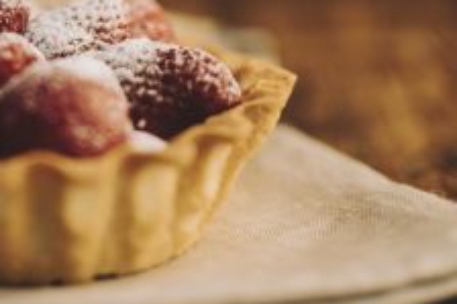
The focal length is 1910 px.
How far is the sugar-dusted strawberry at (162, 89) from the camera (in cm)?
42.3
